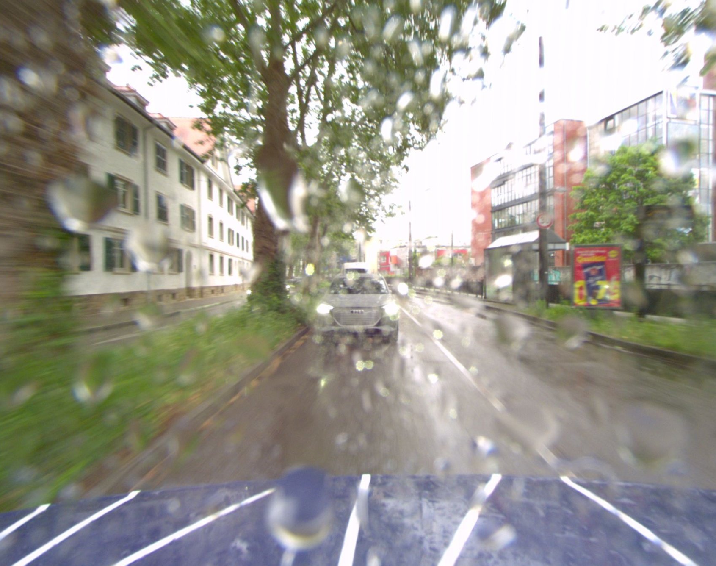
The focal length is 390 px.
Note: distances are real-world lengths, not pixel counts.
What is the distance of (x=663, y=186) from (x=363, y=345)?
3265cm

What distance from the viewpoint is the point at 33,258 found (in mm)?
3197

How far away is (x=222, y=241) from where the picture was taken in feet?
110

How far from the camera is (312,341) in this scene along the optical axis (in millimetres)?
9853

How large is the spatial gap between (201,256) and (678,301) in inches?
1078

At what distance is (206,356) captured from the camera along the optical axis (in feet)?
19.9

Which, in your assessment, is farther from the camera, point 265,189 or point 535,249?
point 535,249

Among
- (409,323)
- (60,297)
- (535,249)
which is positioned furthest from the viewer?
(535,249)

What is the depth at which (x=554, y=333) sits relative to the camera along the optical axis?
11102 millimetres

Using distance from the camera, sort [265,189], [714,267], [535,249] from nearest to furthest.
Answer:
[265,189] < [535,249] < [714,267]

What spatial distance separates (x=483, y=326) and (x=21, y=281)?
11444 mm

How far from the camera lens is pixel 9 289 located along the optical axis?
10.1 ft

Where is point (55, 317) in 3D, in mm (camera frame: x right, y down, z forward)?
(-2653, 301, 3451)

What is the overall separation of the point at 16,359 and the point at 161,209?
21934mm

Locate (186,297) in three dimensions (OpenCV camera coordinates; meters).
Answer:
(-11.29, 0.96, 25.80)

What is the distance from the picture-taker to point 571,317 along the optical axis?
11030 mm

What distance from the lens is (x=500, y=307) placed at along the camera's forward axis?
672 inches

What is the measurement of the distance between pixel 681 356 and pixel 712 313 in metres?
2.97

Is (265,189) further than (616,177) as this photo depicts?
No

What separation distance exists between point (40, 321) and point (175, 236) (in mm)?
22935

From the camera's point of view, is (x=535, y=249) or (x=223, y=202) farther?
(x=223, y=202)

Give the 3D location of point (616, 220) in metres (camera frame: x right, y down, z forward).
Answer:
(21.39, -5.17, 31.32)

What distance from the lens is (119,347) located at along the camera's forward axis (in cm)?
618
